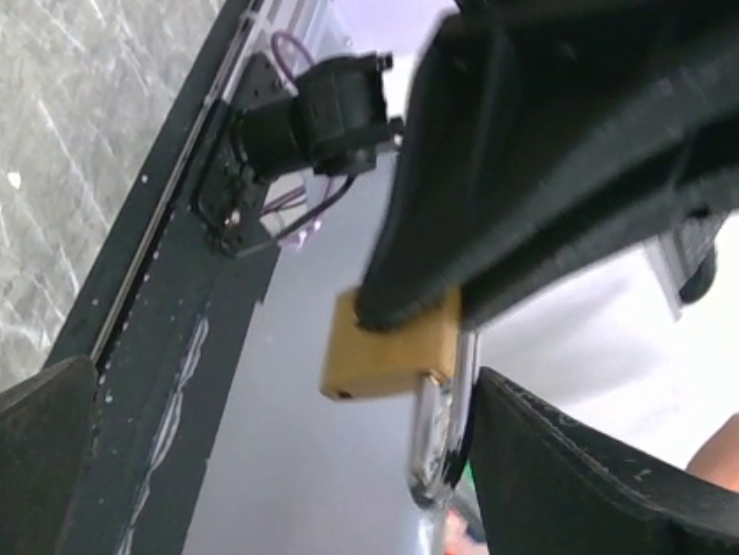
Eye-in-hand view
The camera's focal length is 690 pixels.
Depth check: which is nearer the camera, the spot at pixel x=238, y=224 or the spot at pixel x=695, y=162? the spot at pixel x=695, y=162
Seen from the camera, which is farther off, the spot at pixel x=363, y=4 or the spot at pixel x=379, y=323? the spot at pixel x=363, y=4
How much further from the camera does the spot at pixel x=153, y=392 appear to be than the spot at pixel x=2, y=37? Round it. approximately 6 cm
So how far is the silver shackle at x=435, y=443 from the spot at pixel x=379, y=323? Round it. approximately 3 cm
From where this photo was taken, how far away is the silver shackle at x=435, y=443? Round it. approximately 15 cm
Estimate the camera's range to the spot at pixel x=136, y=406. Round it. approximately 45 cm
